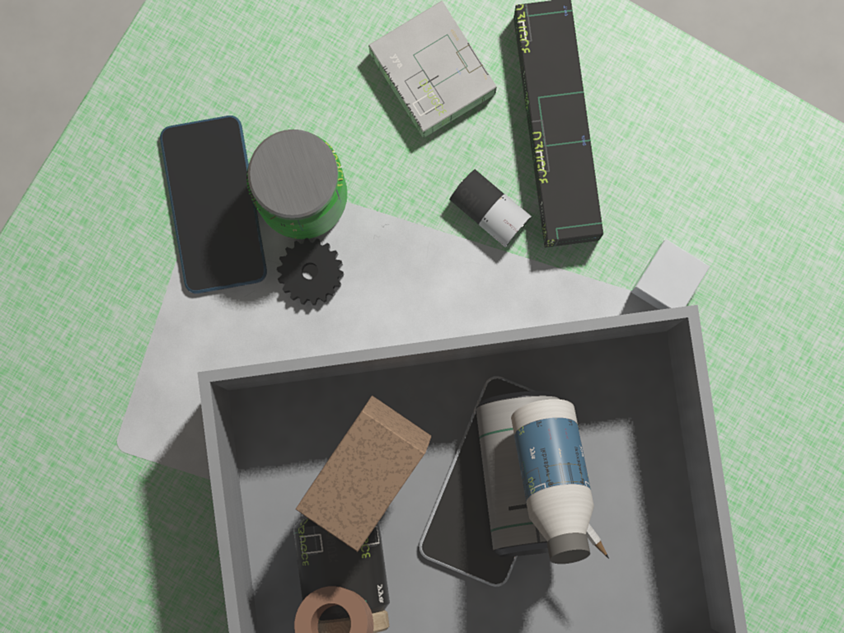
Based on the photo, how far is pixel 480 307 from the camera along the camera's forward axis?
1390 millimetres

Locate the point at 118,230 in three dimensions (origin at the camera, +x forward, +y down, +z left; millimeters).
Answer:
(1398, -72, 252)

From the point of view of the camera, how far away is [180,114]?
1407 millimetres

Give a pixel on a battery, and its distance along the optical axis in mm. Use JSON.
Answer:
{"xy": [489, 208], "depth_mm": 1365}

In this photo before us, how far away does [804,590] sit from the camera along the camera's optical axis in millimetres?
1366

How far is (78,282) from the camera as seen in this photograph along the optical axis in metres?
1.394

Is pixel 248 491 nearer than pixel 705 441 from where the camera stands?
No

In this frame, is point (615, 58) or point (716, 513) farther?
point (615, 58)

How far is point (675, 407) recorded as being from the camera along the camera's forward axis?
1.378 m

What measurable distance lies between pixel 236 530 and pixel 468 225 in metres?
0.316

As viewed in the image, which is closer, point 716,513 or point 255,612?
point 716,513

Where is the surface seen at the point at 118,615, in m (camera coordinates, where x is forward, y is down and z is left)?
(1.367, 0.243, 0.247)

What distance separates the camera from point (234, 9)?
1.416m

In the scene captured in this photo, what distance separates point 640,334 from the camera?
137.8 centimetres

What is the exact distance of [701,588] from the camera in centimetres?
136.3

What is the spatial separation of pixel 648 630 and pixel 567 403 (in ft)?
0.735

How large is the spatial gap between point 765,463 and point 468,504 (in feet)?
0.805

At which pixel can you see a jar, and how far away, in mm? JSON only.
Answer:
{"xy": [343, 572], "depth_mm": 1298}

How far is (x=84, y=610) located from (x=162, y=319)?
0.803ft
